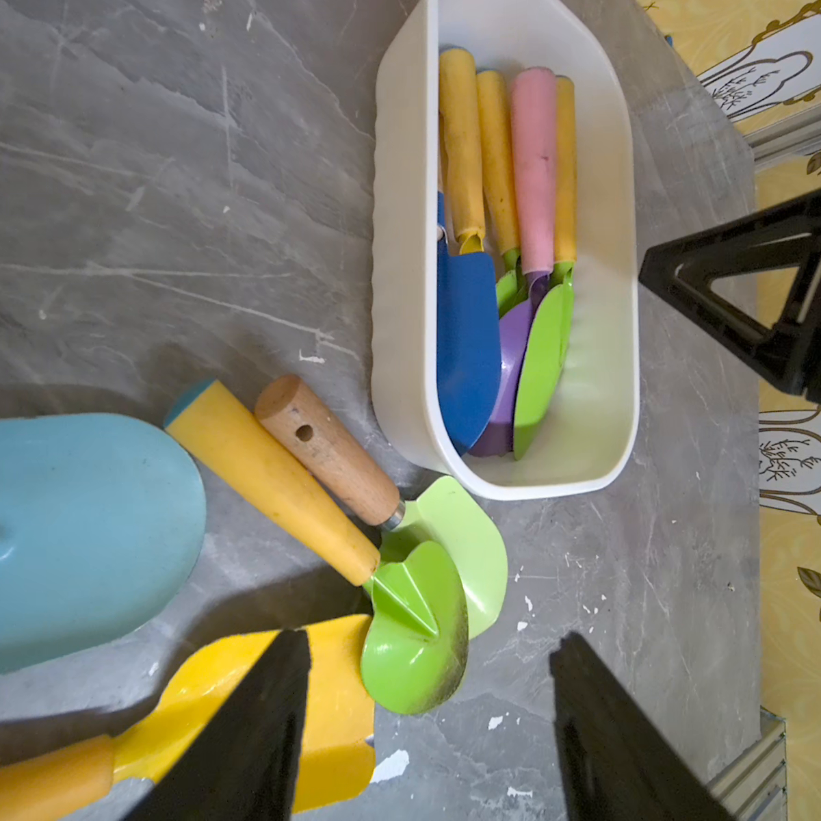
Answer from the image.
### Which side of the fingers is the purple shovel seen at (x=534, y=83) on, and how far over?
6.0 cm to the right

### Work out how far left or right the yellow shovel seen at (x=42, y=788) is from the claw.
11.5 cm to the left

### Tell me the distance between the camera and the yellow shovel seen at (x=42, y=788).
About 13.9 cm

